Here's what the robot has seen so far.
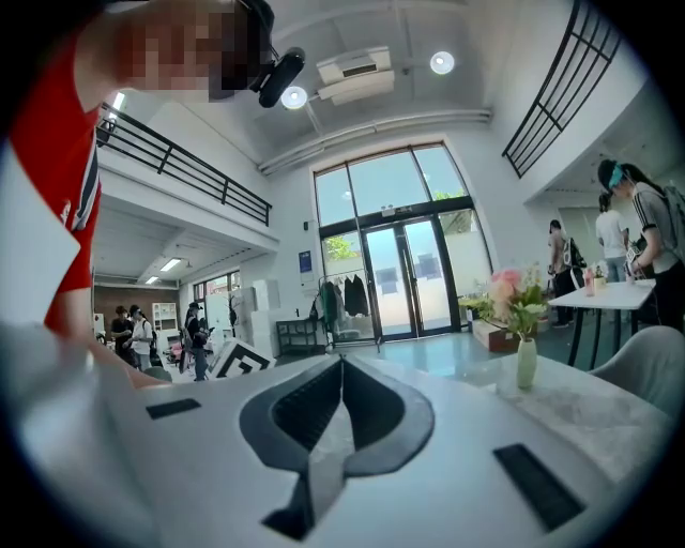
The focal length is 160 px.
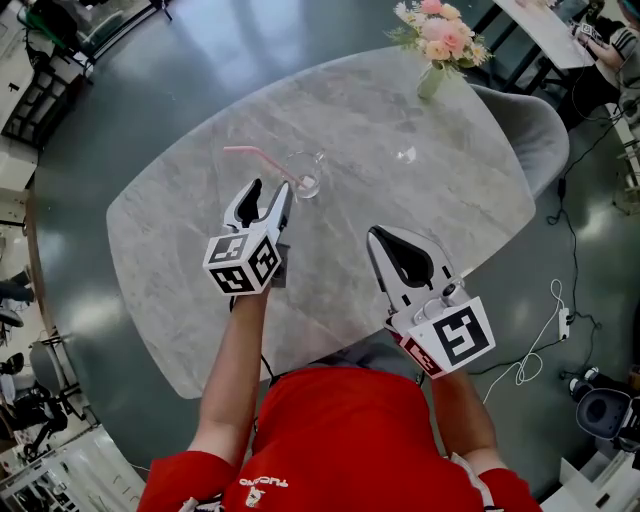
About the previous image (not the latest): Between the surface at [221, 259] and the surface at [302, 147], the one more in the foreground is the surface at [302, 147].
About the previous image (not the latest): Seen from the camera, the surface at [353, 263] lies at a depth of 3.4 m.
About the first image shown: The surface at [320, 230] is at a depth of 3.6 m.
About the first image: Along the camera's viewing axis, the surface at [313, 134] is 3.5 m out.
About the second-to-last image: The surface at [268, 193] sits 3.8 m from the camera.
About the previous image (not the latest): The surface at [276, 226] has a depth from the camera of 3.7 m.
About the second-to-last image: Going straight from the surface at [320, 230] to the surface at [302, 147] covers 2.1 m.
